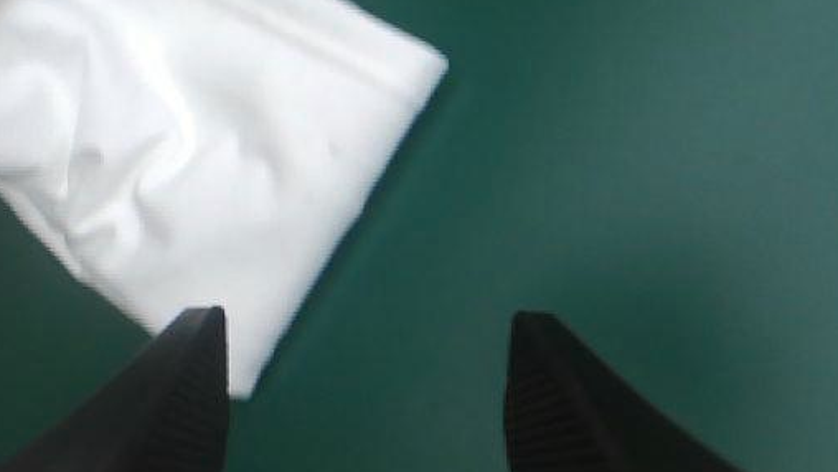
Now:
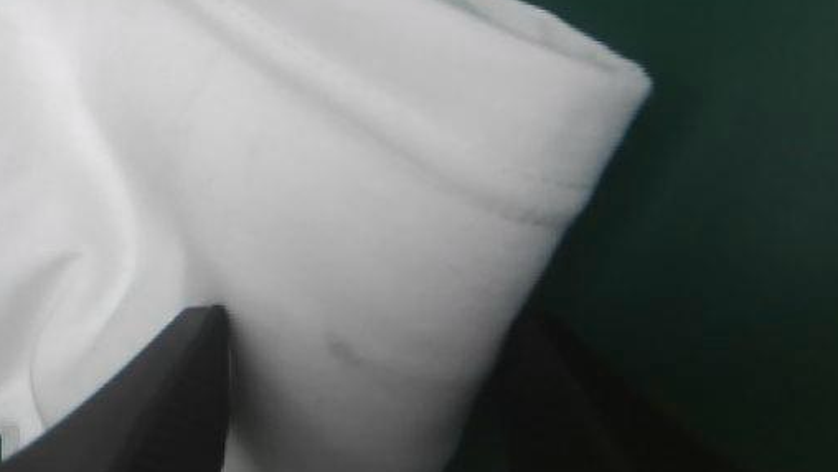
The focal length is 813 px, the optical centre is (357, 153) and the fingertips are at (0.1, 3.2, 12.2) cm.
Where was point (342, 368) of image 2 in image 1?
[333, 156]
